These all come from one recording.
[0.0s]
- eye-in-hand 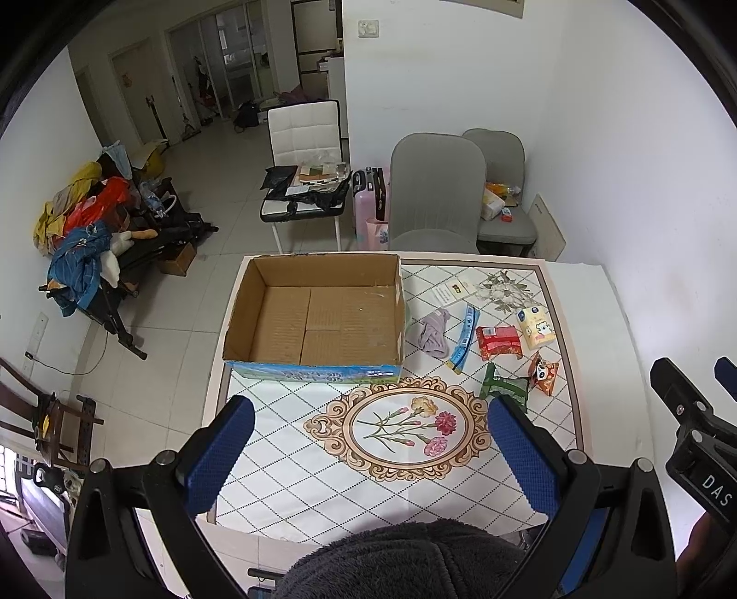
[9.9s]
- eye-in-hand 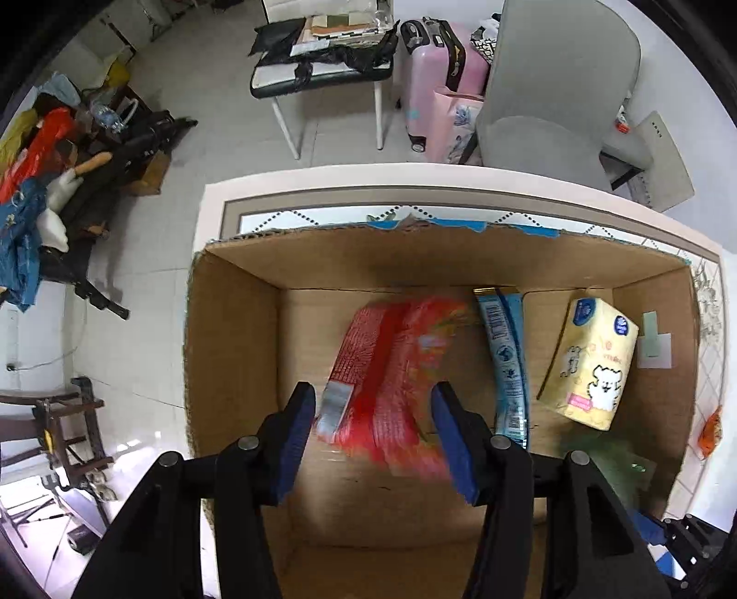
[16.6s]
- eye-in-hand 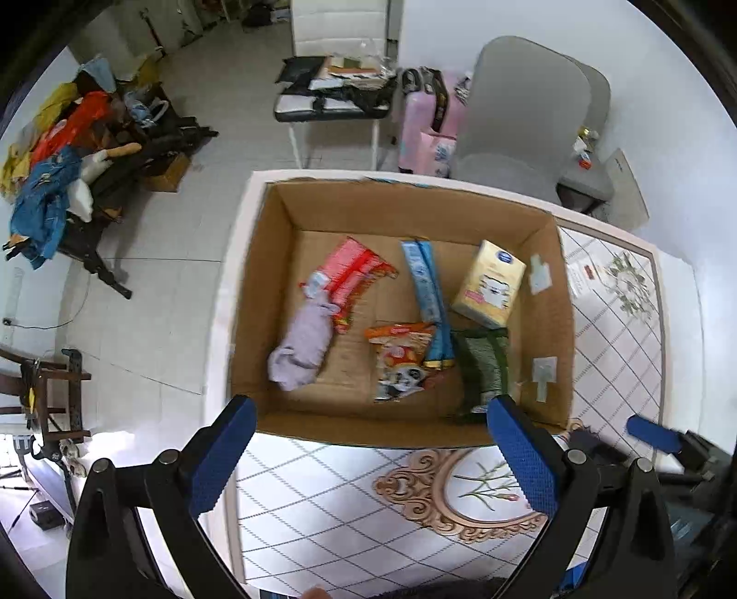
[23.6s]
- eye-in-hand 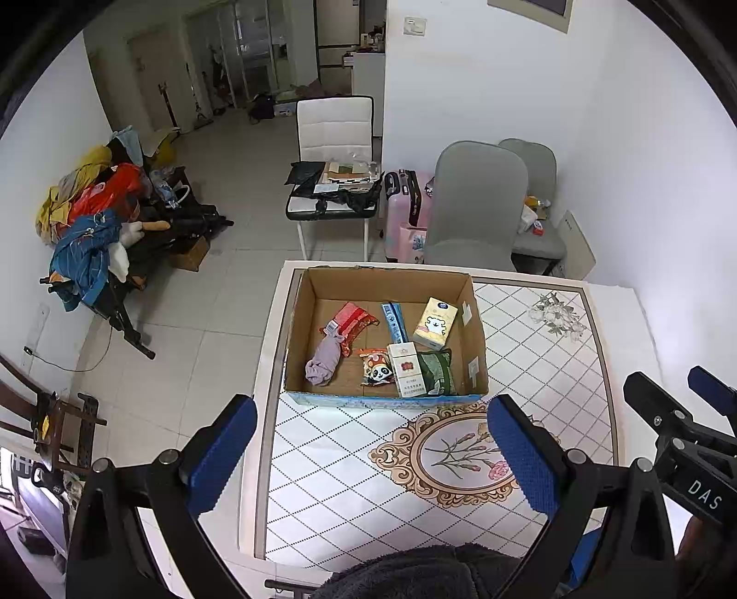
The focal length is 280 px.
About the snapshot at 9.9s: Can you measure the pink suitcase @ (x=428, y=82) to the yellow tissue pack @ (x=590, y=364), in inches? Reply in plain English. Close to 33.1 inches.
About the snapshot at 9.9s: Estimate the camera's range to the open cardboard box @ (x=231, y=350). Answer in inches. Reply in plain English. It's roughly 5.9 inches from the lens.
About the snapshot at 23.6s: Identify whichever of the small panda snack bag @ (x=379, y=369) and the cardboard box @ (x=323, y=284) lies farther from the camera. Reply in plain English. It would be the cardboard box.
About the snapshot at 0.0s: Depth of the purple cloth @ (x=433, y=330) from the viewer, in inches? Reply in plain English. Maybe 24.6 inches.
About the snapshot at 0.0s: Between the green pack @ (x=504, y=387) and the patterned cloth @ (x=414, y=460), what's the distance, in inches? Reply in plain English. 9.0 inches
